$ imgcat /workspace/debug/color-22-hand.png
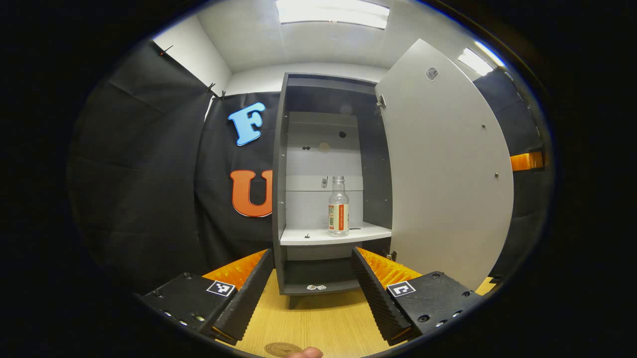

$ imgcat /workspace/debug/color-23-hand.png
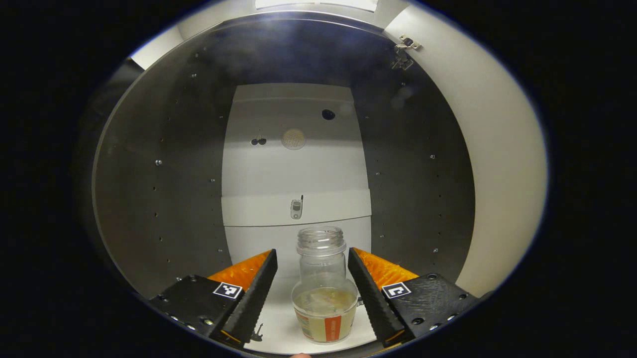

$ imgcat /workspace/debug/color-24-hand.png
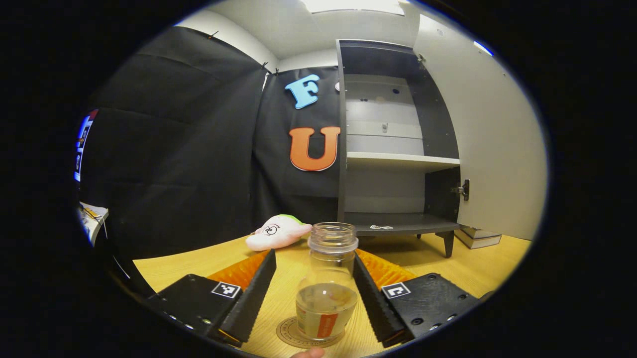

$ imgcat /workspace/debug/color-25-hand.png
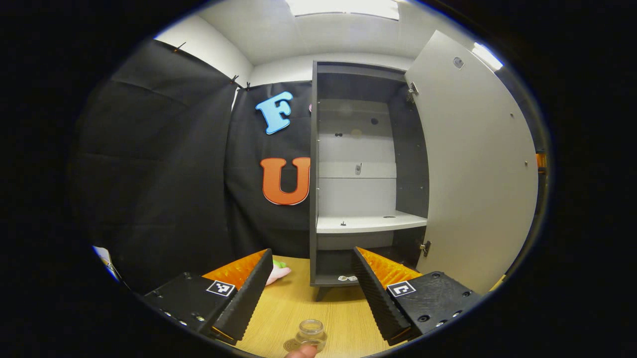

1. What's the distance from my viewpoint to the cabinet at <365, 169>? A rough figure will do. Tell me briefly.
The depth is 631 millimetres.
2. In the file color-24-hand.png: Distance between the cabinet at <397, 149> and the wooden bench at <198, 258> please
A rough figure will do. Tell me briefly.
It comes to 824 millimetres.
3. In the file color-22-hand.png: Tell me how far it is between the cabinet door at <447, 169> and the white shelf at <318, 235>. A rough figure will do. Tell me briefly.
Somewhere around 380 millimetres.
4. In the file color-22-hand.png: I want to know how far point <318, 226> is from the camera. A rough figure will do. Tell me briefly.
About 600 millimetres from the camera.
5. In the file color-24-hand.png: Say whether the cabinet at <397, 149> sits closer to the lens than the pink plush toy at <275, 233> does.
No.
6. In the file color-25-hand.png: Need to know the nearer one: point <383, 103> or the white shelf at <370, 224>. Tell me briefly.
The white shelf at <370, 224> is the nearer one.
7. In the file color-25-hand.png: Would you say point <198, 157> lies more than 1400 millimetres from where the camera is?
No.
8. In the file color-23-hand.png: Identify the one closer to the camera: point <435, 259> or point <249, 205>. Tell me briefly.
Point <435, 259> is nearer the lens.
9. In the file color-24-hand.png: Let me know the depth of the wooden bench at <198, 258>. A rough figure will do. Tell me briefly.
I'd estimate 306 millimetres.
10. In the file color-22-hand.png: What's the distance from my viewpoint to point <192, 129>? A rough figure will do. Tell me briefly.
Around 661 millimetres.
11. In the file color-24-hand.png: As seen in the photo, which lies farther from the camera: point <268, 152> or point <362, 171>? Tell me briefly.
Point <268, 152> is the farther one.
